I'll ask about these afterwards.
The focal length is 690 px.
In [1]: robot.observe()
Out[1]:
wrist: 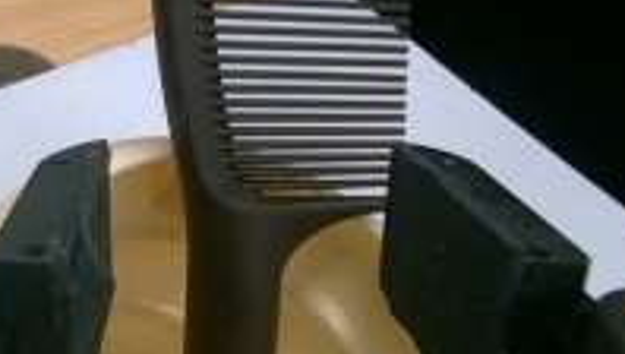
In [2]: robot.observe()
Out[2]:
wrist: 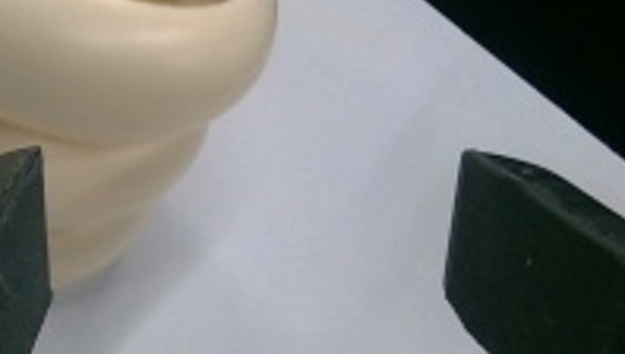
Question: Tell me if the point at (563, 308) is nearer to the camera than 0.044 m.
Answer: no

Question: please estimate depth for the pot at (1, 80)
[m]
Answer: approx. 0.116 m

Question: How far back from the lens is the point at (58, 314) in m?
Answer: approx. 0.184 m

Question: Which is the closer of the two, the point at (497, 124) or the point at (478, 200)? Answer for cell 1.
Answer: the point at (478, 200)

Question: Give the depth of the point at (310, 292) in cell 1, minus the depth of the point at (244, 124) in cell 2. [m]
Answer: -0.130 m

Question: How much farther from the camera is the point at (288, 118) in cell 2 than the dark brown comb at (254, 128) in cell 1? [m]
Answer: 0.195 m

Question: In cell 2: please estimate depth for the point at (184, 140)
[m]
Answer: approx. 0.165 m

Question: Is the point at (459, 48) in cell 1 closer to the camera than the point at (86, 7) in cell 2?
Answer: no

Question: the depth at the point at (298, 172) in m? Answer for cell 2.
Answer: approx. 0.291 m

